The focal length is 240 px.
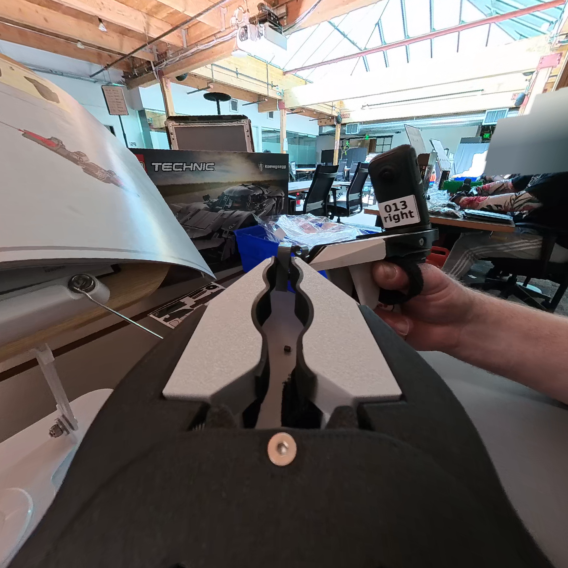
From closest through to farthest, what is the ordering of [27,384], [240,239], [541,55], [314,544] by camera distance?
[314,544]
[27,384]
[240,239]
[541,55]

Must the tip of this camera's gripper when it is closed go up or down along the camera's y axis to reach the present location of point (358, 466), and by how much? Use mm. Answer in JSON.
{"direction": "down", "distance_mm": 51}

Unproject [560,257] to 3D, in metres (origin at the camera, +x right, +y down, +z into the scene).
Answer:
(1.614, -0.154, 1.390)

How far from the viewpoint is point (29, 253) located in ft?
0.342

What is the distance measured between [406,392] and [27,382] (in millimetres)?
419

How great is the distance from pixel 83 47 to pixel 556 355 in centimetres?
808.6

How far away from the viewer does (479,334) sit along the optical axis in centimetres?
22.4

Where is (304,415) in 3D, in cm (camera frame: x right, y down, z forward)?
(2.1, 13.4, 24.3)

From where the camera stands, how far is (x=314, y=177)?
218.8cm

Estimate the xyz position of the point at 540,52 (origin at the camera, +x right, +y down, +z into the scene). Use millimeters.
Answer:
(4160, -3761, 3872)

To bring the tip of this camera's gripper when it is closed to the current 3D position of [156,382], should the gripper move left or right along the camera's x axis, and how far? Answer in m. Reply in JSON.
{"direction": "left", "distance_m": 0.036}

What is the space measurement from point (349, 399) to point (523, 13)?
6332 millimetres

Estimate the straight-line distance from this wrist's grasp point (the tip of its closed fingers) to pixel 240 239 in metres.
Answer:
0.399

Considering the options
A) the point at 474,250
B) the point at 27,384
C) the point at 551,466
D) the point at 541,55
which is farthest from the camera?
the point at 541,55

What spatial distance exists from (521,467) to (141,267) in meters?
0.359

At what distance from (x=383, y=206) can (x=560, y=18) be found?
6.072m

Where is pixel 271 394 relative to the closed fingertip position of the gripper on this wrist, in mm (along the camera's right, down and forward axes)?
(-15, 143, 122)

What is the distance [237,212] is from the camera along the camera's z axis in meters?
0.559

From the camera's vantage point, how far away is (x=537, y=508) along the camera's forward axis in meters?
0.184

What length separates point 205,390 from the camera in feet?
0.211

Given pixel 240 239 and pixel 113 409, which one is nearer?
pixel 113 409

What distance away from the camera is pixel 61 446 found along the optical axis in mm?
215

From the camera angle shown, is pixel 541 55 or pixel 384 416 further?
pixel 541 55

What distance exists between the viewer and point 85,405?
0.844 ft

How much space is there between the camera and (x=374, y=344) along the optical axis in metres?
0.078

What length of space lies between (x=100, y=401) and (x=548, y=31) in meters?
6.851

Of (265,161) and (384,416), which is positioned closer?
(384,416)
